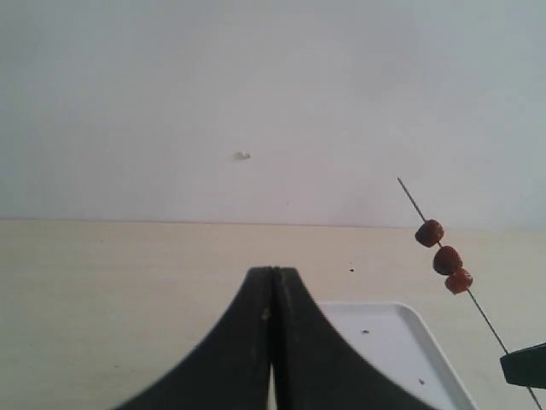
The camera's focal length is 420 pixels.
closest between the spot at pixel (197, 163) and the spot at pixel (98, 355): The spot at pixel (98, 355).
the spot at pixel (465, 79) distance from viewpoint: 62 centimeters.
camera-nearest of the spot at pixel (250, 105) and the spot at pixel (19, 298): The spot at pixel (19, 298).
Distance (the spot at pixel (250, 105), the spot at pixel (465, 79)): 32 centimeters.
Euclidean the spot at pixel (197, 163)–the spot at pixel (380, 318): 33 centimeters.
